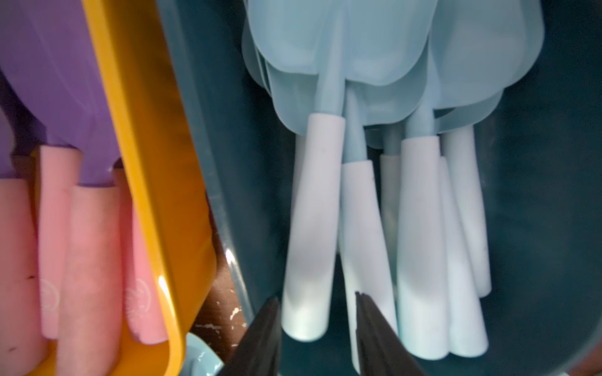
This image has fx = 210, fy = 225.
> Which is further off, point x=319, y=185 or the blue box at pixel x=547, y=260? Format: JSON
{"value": "blue box at pixel x=547, y=260"}
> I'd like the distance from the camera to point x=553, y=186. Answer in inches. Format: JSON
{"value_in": 4.5}
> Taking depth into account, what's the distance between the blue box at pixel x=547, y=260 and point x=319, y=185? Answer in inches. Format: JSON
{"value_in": 5.4}
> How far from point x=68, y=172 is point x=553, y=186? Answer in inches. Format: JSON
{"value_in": 10.6}
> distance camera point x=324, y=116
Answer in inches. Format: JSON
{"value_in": 3.8}
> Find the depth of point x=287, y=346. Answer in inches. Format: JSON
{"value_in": 4.4}
